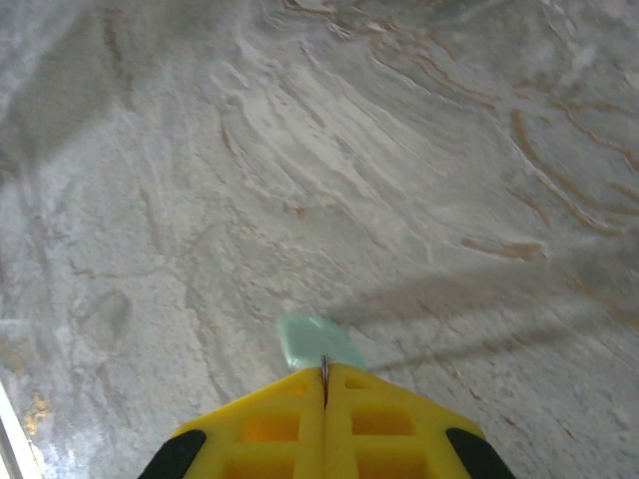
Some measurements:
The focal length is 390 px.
Prompt: quick q: the key near (324, 381) under 5 cm from the cam? (Y/N)
Response: N.

Prompt: quick q: point (26, 49) under 50 cm from the cam? (Y/N)
Response: Y.

Prompt: quick q: point (342, 341) under 7 cm from the cam? (Y/N)
Response: N.

Prompt: quick q: point (354, 60) under 7.5 cm from the cam? (Y/N)
Response: N.

Prompt: quick q: point (499, 51) under 20 cm from the cam? (Y/N)
Response: Y.

Prompt: quick q: point (421, 437) under 10 cm from the cam? (Y/N)
Response: Y.

